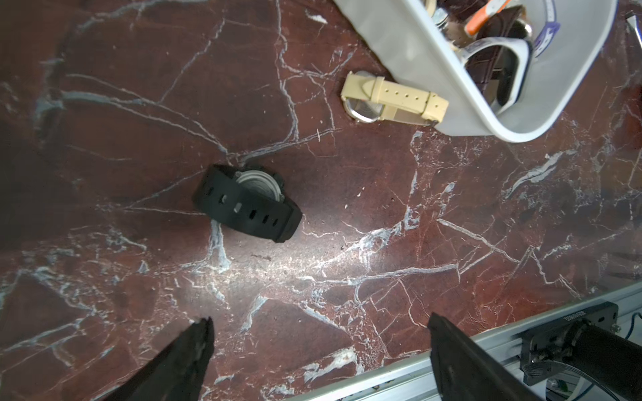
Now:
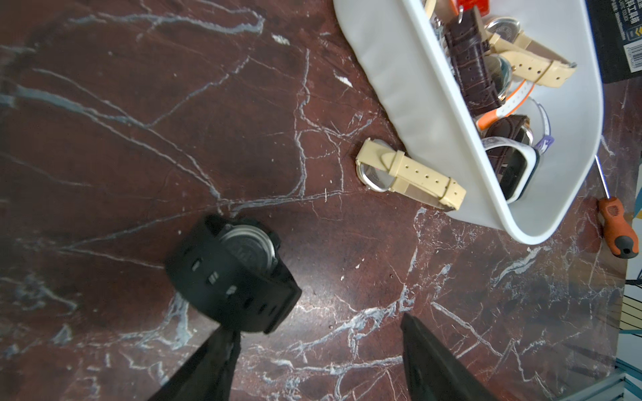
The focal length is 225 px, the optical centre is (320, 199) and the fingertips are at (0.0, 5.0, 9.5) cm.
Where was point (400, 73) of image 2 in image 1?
out of view
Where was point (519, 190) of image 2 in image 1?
[516, 91]
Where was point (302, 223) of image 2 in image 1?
[301, 163]
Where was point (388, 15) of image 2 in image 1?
out of view
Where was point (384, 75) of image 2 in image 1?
[352, 2]
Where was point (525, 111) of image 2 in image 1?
[520, 1]
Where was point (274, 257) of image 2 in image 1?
[280, 194]
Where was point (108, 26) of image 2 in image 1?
[106, 23]
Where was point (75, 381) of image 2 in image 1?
[160, 297]
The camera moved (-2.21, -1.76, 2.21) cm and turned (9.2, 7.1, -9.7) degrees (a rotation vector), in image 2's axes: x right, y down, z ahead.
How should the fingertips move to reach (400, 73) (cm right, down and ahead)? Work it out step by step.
In image 1: out of view, so can't triangulate
Depth ~ 13.6 cm
Right of the camera ~ 4.9 cm
Down from the camera ~ -7.2 cm
Offset = (right, down, depth) - fingertips = (4.9, -7.2, 13.6) - (0.0, 5.0, 9.5) = (4.9, -12.2, 4.1) cm
Is that point where the fingertips would close? no
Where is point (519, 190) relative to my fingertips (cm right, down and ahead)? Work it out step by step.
In image 1: (516, 91)
Lens distortion: small
Corrected for the turn = (516, 91) rotated by (-9.2, -7.1, 9.7) degrees = (474, 167)
Shift in x = 474 - 519 = -45 px
Pixels from centre = 474 - 320 = 154 px
Depth = (focal length * move right - pixels from centre * move ahead) / shift = (225 * (-2.21) - 154 * 2.21) / (-45) = (-497.25 - 340.34) / (-45) = -837.59 / (-45) = 18.6 cm
Right of the camera ~ 16.6 cm
Down from the camera ~ -0.7 cm
Offset = (right, down, depth) - fingertips = (16.6, -0.7, 18.6) - (0.0, 5.0, 9.5) = (16.6, -5.7, 9.1) cm
Is that point where the fingertips would close? no
